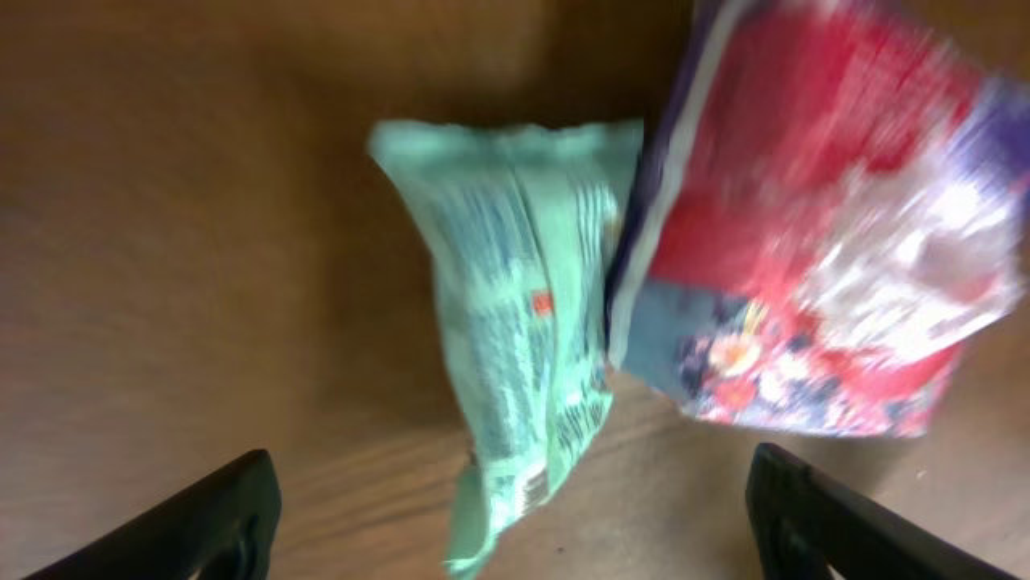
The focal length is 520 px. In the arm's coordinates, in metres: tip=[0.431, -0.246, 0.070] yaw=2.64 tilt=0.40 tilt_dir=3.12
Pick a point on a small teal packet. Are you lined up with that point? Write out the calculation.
Small teal packet: pixel (512, 192)
Where the gripper would land: (463, 392)
Error right in the picture ~ 0.013 m
Error up in the picture ~ 0.048 m
Picture right, in the arm's axes = (cos(yaw), sin(yaw)) = (cos(2.64), sin(2.64)) = (-0.877, 0.481)
Picture up, in the arm's axes = (-sin(yaw), cos(yaw)) = (-0.481, -0.877)
Move = error right * picture right + error up * picture up = 0.013 * (-0.877, 0.481) + 0.048 * (-0.481, -0.877) = (-0.034, -0.036) m
New position = tip + move = (0.431, -0.246) + (-0.034, -0.036) = (0.397, -0.282) m
Length of the move = sqrt((-0.034)**2 + (-0.036)**2) = 0.050 m
Lined up (within 0.02 m)? 0.050 >= 0.02, so no
